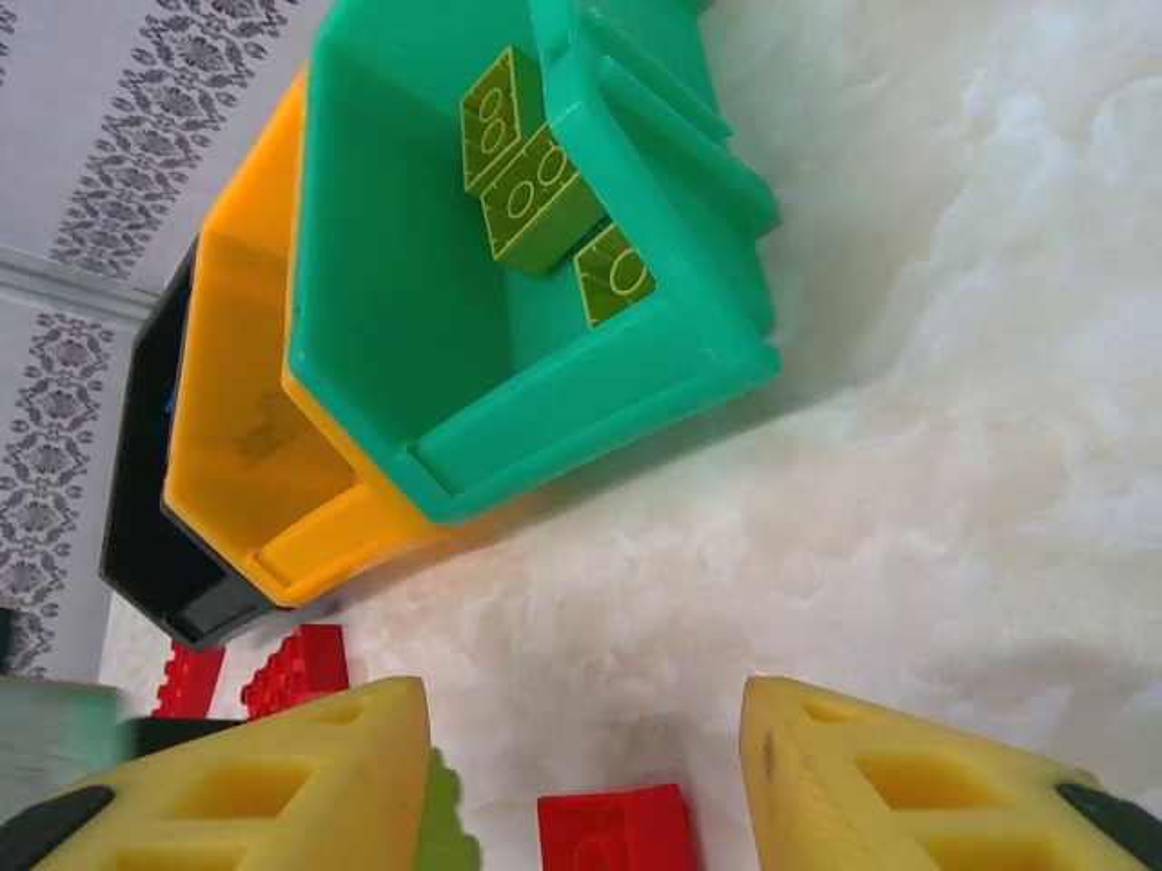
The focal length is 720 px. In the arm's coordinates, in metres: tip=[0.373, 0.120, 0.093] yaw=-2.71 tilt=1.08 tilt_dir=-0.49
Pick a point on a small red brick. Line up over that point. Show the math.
Small red brick: pixel (614, 833)
Spot straight below the gripper: (881, 702)
Gap right in the image ≈ -0.056 m
Gap up in the image ≈ -0.028 m
Image right, in the arm's axes = (cos(yaw), sin(yaw)) = (cos(-2.71), sin(-2.71)) = (-0.908, -0.418)
Image up, in the arm's axes = (-sin(yaw), cos(yaw)) = (0.418, -0.908)
Move = gap right × image right + gap up × image up = -0.056 × (-0.908, -0.418) + (-0.028) × (0.418, -0.908) = (0.039, 0.049) m
Target = tip + move = (0.373, 0.120) + (0.039, 0.049) = (0.412, 0.169) m
Distance to move = √(0.039² + 0.049²) = 0.063 m
Lined up to begin with (within 0.02 m)? 0.063 ≥ 0.02, so no
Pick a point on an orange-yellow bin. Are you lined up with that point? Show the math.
Orange-yellow bin: pixel (236, 365)
Spot straight below the gripper: (881, 702)
Gap right in the image ≈ -0.241 m
Gap up in the image ≈ 0.139 m
Image right, in the arm's axes = (cos(yaw), sin(yaw)) = (cos(-2.71), sin(-2.71)) = (-0.908, -0.418)
Image up, in the arm's axes = (-sin(yaw), cos(yaw)) = (0.418, -0.908)
Move = gap right × image right + gap up × image up = -0.241 × (-0.908, -0.418) + 0.139 × (0.418, -0.908) = (0.277, -0.025) m
Target = tip + move = (0.373, 0.120) + (0.277, -0.025) = (0.650, 0.095) m
Distance to move = √(0.277² + (-0.025)²) = 0.278 m
Lined up (within 0.02 m)? 0.278 ≥ 0.02, so no
